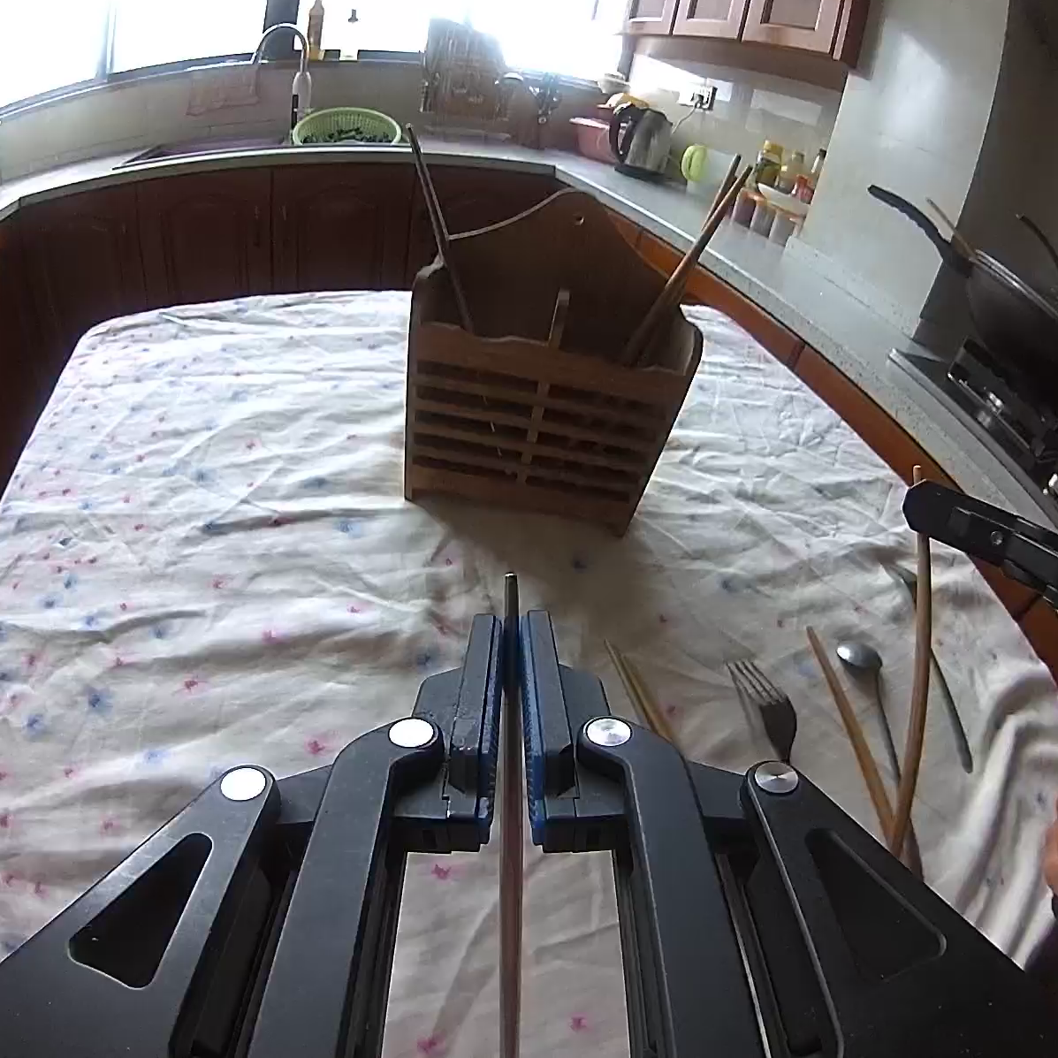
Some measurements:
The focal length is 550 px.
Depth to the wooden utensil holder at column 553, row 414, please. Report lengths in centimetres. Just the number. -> 28.9
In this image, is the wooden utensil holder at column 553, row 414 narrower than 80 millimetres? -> no
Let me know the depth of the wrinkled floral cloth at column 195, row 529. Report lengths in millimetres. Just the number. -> 281
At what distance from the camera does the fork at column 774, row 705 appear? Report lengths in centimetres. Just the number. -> 25.6
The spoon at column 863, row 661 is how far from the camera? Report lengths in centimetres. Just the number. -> 27.8
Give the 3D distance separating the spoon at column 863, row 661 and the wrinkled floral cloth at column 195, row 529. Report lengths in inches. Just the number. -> 16.3
